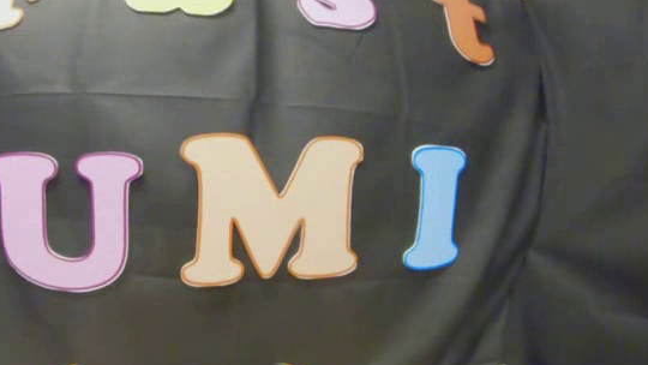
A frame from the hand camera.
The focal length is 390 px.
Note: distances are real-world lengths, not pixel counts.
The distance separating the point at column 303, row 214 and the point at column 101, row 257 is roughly 15.1 inches.
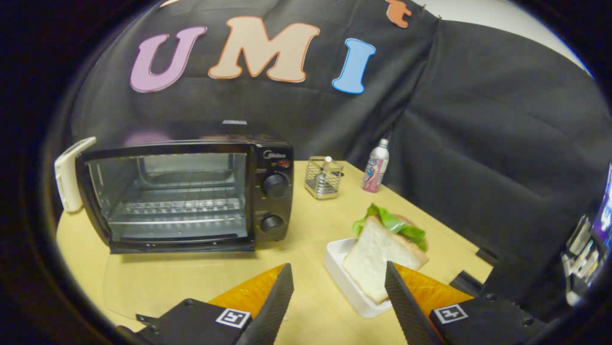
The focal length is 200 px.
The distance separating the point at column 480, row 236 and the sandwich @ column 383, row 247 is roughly 30.1 inches.
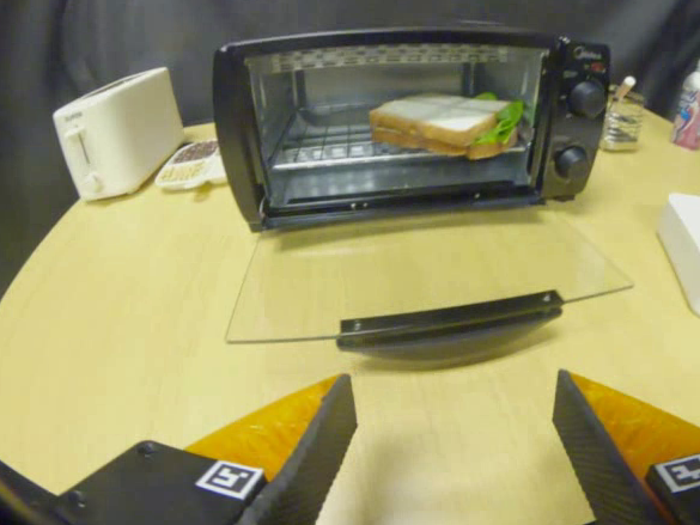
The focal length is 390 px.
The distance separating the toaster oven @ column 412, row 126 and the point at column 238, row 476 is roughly 13.0 inches.
